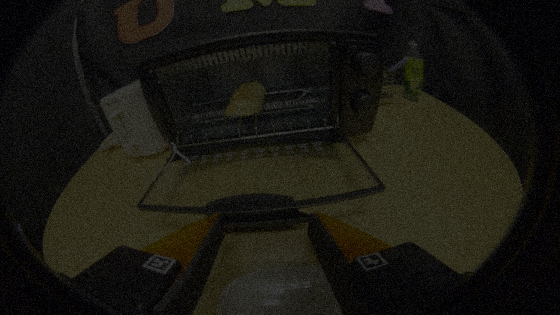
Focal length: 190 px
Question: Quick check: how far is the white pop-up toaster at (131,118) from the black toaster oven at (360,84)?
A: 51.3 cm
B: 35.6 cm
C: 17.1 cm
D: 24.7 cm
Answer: B

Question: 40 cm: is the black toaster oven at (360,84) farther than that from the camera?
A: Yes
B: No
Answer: B

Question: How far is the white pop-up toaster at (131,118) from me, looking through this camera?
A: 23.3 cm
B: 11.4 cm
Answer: A

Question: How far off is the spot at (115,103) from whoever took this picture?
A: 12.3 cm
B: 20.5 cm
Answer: B

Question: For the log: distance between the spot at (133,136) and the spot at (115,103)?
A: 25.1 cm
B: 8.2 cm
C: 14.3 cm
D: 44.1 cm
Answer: B

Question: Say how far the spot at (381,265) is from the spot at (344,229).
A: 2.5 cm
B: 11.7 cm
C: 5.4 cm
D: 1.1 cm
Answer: C

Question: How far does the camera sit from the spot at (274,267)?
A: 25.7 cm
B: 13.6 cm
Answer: B

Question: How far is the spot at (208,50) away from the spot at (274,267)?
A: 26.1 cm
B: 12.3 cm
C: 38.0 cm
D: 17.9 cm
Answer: A

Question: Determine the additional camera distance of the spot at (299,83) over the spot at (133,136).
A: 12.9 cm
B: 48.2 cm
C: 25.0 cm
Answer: A

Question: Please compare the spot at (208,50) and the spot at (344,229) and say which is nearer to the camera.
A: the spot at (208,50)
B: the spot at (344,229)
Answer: B

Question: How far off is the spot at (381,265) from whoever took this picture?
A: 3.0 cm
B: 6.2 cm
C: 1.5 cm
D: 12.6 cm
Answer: B

